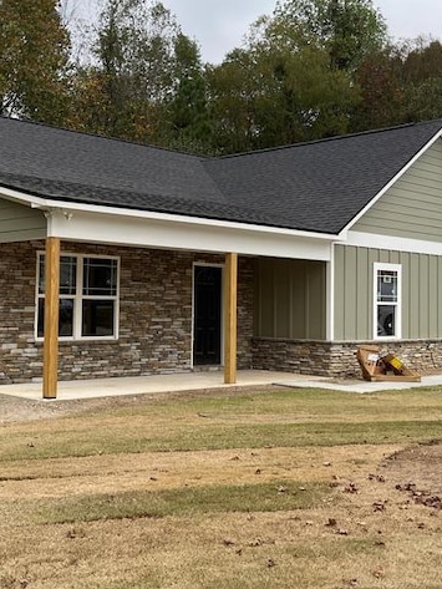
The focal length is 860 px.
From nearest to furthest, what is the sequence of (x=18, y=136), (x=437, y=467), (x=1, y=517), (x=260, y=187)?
(x=1, y=517)
(x=437, y=467)
(x=18, y=136)
(x=260, y=187)

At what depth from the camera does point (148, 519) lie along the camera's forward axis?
18.6 ft

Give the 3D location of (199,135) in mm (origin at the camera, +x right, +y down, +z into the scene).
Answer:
(-981, -7382, 39628)

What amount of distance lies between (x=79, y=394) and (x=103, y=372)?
8.44 feet

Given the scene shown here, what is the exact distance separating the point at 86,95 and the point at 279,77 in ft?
39.3

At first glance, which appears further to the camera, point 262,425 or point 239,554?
point 262,425

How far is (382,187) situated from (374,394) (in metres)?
5.31

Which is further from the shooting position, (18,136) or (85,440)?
(18,136)

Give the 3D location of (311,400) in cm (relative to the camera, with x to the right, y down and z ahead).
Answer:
(132, 154, 1282)

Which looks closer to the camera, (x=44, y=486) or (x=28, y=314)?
(x=44, y=486)

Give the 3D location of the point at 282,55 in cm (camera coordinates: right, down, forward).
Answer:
(295, -1158, 4159)

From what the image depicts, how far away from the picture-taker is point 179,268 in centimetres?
1645

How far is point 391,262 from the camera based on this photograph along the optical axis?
18.1 m

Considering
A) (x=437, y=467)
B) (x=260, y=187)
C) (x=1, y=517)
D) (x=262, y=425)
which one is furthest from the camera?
(x=260, y=187)

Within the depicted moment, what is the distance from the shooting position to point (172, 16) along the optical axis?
41998mm

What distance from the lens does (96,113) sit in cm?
3550

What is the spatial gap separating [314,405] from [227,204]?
20.0 feet

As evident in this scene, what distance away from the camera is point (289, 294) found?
1726 cm

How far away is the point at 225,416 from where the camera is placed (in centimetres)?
1074

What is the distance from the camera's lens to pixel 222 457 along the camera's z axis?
7.95 metres

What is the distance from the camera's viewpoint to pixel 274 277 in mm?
17620

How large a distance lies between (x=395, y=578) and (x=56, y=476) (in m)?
3.24

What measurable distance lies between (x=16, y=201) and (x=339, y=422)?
17.3 ft
